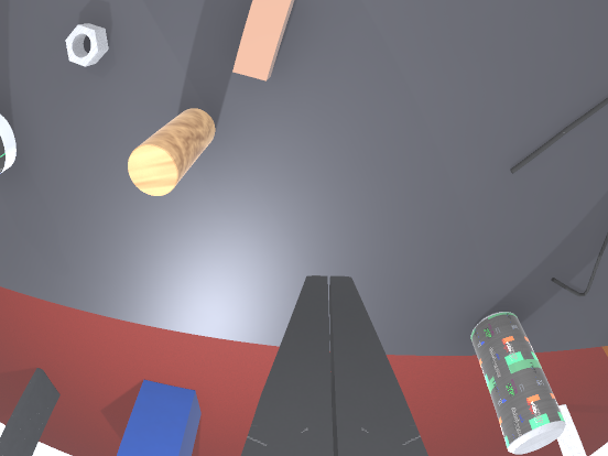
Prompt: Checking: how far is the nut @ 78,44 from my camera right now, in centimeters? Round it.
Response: around 18 centimeters

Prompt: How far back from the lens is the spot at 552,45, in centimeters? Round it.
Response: around 18 centimeters

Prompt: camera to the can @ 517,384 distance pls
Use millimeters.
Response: around 237 millimeters

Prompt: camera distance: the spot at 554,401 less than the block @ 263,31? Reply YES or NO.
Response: NO

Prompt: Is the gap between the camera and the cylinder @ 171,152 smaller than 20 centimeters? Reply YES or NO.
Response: YES

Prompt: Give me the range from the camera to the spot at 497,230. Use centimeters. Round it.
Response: around 26 centimeters

